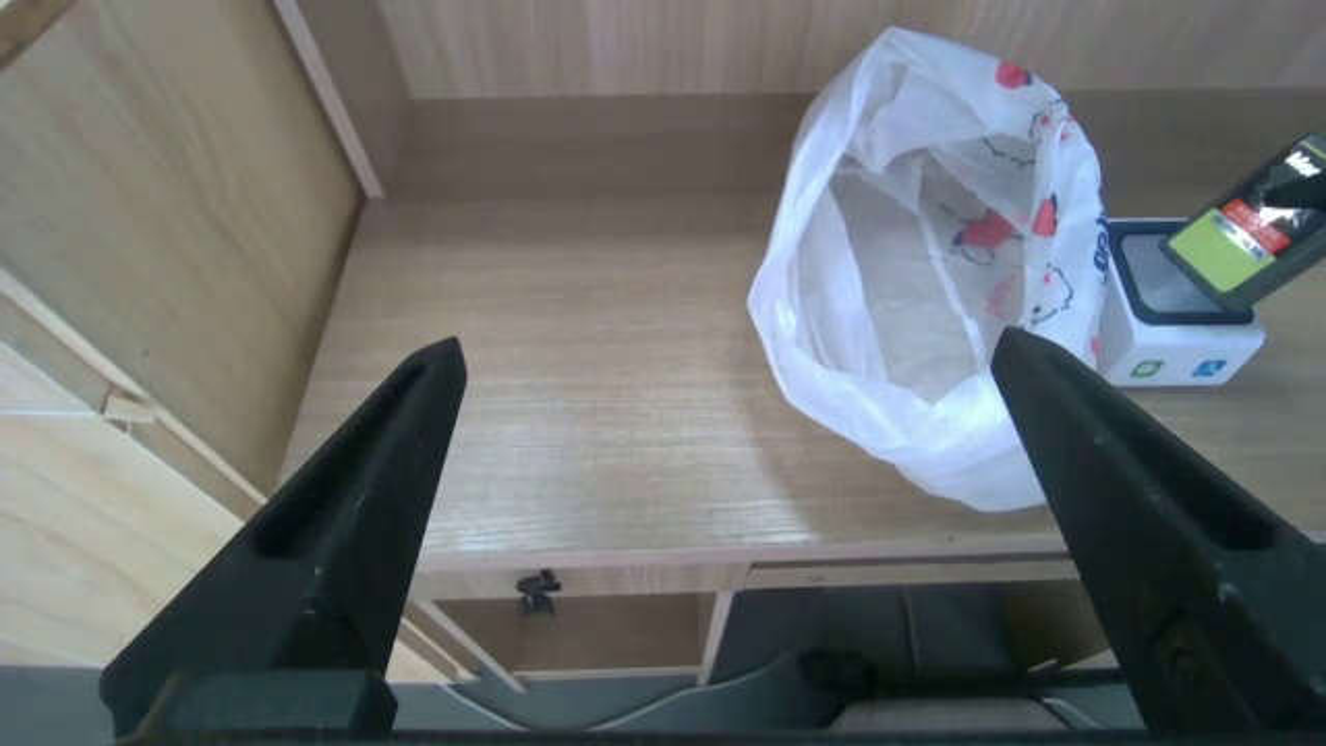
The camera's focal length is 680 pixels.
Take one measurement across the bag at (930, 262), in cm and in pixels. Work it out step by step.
Actual size ≈ 21.5 cm
Edges: (780, 210), (1097, 321)
Size in pixels = √((1097 − 780)² + (321 − 210)²) = 336 px
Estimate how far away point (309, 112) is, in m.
0.517
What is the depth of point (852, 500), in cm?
44.9
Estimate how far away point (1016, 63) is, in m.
0.669
